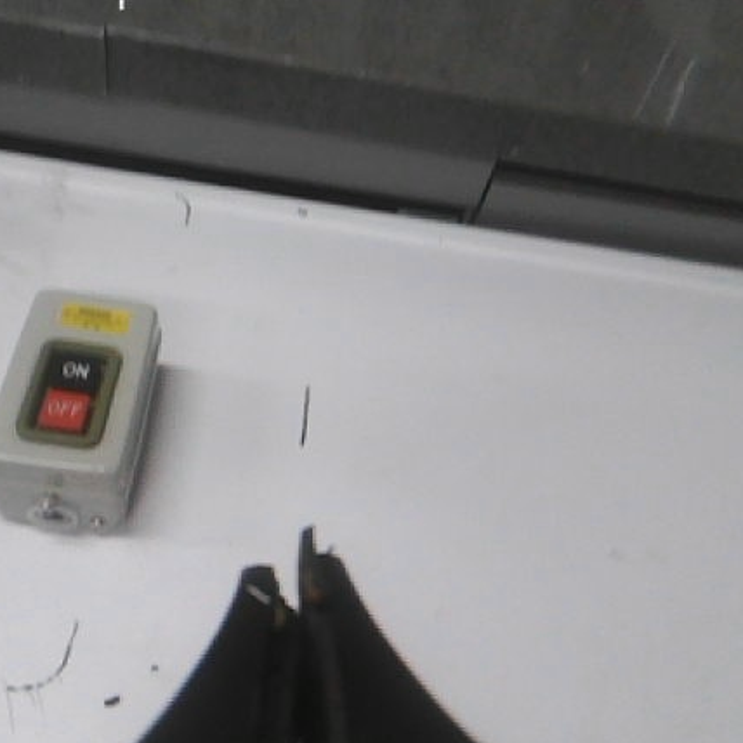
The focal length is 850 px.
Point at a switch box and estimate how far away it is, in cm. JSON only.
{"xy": [66, 427], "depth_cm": 33.6}
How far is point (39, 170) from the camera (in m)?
0.504
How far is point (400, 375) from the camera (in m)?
0.446
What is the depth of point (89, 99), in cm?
48.8
